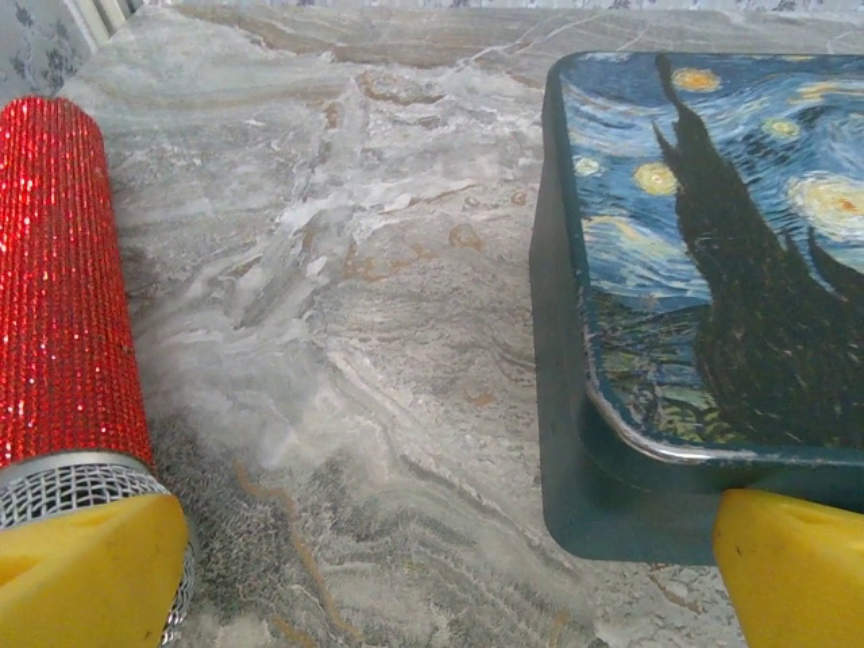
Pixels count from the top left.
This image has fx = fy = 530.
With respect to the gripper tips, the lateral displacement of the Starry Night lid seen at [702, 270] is two inches right.
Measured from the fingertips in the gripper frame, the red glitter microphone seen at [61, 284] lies five inches left, one inch up and three inches forward.
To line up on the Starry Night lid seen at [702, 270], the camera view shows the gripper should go up.
